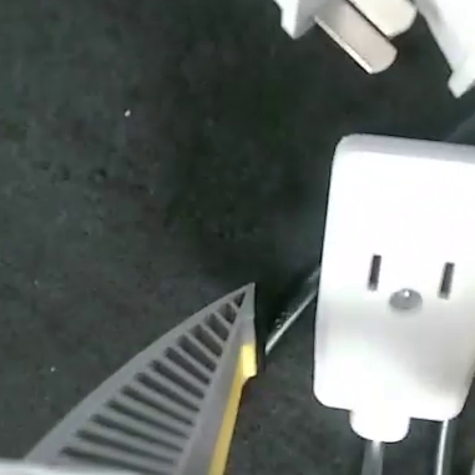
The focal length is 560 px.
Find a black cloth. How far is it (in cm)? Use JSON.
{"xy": [54, 109], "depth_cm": 14.8}
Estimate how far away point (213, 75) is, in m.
0.137
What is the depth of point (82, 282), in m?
0.160
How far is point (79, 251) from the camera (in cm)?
15.7
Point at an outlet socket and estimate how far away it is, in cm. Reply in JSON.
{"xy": [415, 233], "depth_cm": 10.9}
